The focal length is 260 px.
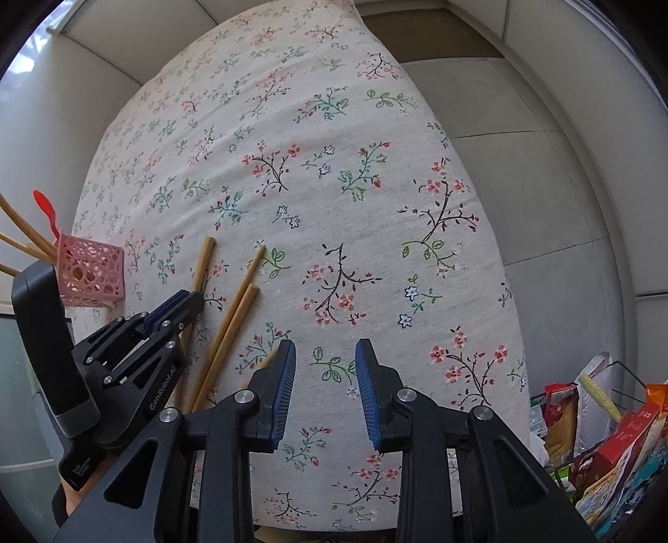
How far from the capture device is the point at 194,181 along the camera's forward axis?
22.6 centimetres

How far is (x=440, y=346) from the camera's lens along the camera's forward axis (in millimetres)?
152

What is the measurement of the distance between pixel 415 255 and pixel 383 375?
0.310 ft

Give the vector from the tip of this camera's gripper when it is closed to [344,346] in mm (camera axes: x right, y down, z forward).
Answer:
(11, 7, 41)

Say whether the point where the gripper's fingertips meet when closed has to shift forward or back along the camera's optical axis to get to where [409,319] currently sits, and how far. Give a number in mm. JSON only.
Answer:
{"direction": "forward", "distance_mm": 30}

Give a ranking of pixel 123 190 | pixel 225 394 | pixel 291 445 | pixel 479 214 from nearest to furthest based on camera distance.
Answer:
1. pixel 479 214
2. pixel 291 445
3. pixel 225 394
4. pixel 123 190

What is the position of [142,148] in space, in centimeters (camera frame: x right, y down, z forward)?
(-29.0, -21.1, 28.4)

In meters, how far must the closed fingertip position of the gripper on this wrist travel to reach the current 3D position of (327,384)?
0.06

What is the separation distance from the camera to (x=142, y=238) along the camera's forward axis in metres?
0.24

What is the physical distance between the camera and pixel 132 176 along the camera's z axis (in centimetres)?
28.1

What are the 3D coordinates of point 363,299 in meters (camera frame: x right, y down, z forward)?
(0.025, 0.012, 0.170)

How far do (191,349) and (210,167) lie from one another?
179 millimetres

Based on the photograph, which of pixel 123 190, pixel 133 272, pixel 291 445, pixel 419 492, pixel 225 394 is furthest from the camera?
pixel 123 190

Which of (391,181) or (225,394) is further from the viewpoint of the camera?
(225,394)

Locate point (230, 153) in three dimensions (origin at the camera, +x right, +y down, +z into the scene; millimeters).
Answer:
(-94, -125, 216)

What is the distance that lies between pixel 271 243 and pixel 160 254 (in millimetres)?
141

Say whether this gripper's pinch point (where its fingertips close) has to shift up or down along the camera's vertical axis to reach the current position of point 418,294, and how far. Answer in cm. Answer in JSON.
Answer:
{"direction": "up", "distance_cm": 2.9}

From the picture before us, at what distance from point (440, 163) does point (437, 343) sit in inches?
4.98

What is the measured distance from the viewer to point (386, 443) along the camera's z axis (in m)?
0.07

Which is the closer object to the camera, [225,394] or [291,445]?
[291,445]

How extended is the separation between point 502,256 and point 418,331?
402 millimetres

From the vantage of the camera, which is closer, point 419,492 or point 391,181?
point 419,492

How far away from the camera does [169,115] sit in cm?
27.4

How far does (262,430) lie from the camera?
0.07 m

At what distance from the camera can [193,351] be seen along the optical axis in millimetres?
208

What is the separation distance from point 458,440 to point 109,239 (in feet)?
1.41

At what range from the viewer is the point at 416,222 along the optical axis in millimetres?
162
